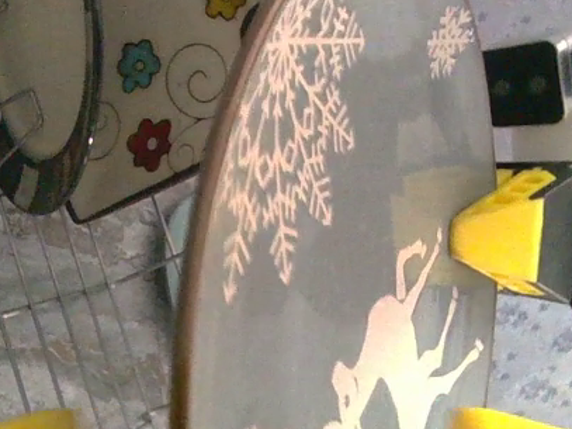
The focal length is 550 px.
Of point (x=10, y=27) and point (x=297, y=49), which has the smaller depth?
=> Point (x=297, y=49)
What distance separates the square cream flower-patterned plate seen at (x=159, y=48) from the camera?
=> 387 millimeters
please estimate depth for point (x=330, y=2)
=> 110 millimeters
